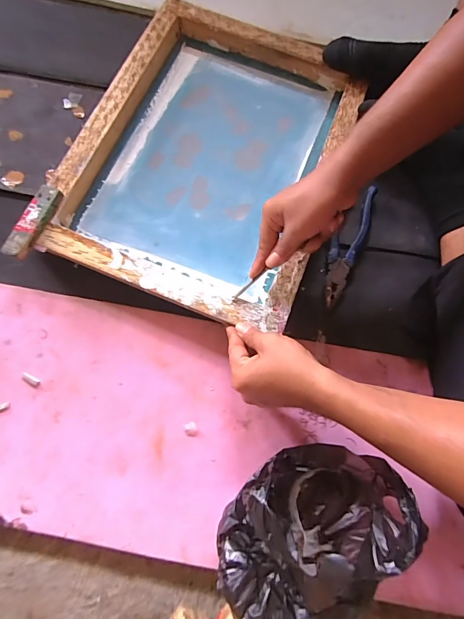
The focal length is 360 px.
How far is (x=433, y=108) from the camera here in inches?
12.48

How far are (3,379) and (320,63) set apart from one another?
2.120 feet

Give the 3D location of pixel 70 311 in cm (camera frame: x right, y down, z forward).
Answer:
(-21.7, -0.2, 50.5)

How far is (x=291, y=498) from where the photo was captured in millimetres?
441

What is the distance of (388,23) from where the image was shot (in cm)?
57.7

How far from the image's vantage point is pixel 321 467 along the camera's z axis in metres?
0.454

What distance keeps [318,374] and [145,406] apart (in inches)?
9.15

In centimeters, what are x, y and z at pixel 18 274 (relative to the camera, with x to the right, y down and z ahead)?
(-29.5, -5.4, 51.5)

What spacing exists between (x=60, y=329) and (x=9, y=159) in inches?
11.18

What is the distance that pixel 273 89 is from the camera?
0.552 m

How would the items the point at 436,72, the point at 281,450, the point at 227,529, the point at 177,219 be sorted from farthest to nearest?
the point at 177,219, the point at 281,450, the point at 227,529, the point at 436,72

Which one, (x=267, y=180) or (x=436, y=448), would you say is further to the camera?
(x=267, y=180)

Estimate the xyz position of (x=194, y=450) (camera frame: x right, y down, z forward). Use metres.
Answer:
(-0.044, 0.169, 0.477)

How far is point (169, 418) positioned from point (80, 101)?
504mm

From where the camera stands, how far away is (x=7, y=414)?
1.602 feet

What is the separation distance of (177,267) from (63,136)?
284 mm

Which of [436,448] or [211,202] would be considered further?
[211,202]

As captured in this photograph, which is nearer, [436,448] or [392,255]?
[436,448]

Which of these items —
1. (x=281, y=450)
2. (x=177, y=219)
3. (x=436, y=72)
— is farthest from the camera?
(x=177, y=219)

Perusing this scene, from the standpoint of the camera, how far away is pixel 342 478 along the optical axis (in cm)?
45.9

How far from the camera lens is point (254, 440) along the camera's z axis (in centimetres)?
47.9

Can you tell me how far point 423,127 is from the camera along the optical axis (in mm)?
331

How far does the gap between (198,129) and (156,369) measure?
37.2cm
